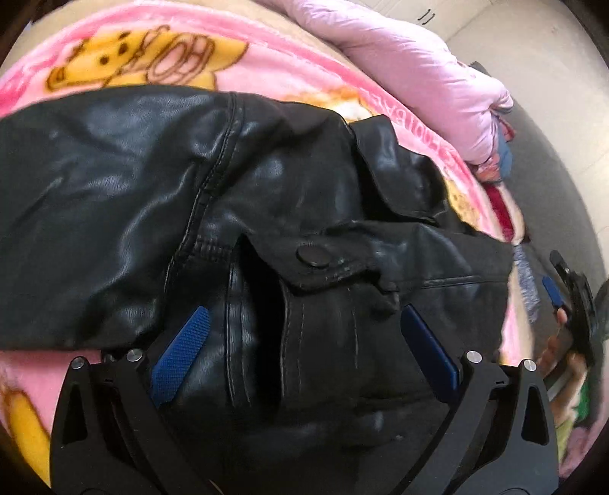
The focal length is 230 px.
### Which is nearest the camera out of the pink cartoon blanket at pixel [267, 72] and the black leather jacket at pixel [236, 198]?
The closer one is the black leather jacket.

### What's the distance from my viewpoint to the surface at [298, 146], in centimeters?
About 16.2cm.

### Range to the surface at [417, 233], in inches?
6.6in from the camera.

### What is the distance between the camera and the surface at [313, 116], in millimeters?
I'd estimate 177mm.

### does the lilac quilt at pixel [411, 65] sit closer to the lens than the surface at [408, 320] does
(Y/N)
N

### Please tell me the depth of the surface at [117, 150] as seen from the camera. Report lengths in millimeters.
About 89mm.

